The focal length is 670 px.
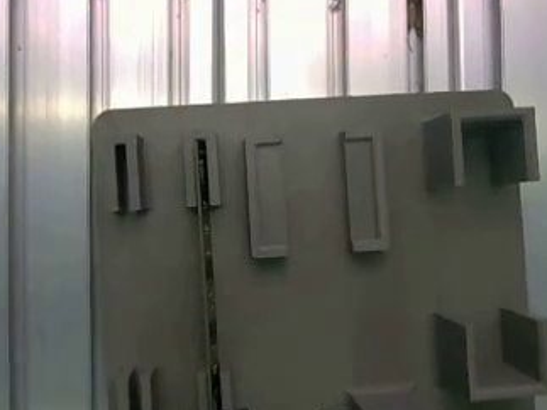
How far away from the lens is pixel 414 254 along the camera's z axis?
0.330m

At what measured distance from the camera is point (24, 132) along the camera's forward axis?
1.067ft

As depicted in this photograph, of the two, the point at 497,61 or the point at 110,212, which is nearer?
the point at 110,212

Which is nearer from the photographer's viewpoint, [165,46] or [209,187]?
[209,187]

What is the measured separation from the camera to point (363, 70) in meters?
0.337

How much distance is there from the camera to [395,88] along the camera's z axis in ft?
1.108

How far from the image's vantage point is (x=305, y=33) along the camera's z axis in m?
0.335

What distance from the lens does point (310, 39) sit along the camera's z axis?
335mm

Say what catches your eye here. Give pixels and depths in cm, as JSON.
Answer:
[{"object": "grey plastic tray", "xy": [397, 327], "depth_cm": 33.0}]

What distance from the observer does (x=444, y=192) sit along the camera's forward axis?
0.332m

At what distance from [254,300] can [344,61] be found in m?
0.127

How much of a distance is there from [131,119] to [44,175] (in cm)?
5.2

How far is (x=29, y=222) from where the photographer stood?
32.4 cm

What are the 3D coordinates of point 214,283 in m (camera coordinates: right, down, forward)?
(-0.029, 0.038, 0.323)

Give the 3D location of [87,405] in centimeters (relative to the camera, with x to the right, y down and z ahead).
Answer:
(-9.1, 9.8, 32.6)

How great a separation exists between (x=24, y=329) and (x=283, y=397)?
0.130 m

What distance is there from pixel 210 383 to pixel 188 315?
0.034 meters
